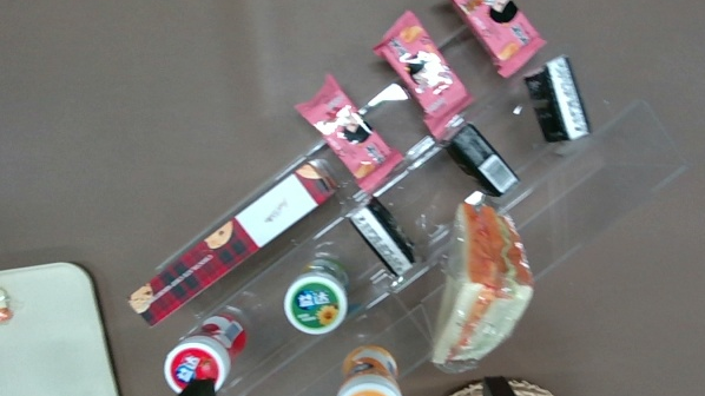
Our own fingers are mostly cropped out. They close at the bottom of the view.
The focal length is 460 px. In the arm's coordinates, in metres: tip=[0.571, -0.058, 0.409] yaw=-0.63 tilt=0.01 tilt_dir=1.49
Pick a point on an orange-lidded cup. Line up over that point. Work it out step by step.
Orange-lidded cup: at (368, 395)
Spot straight below the gripper: (375, 247)
Offset right in the picture ≈ -0.007 m
Offset up in the picture ≈ -0.101 m
Picture right, in the arm's axes = (cos(yaw), sin(yaw)) = (cos(-0.63), sin(-0.63)) = (0.808, -0.589)
Picture up, in the arm's axes = (-sin(yaw), cos(yaw)) = (0.589, 0.808)
Move = offset right * picture right + offset up * picture up = -0.007 * (0.808, -0.589) + (-0.101) * (0.589, 0.808) = (-0.065, -0.077) m
New position = tip + move = (0.571, -0.058) + (-0.065, -0.077) = (0.506, -0.135) m
Length of the move = sqrt((-0.065)^2 + (-0.077)^2) = 0.101 m
Lined up to begin with (within 0.02 m)? 0.101 >= 0.02, so no
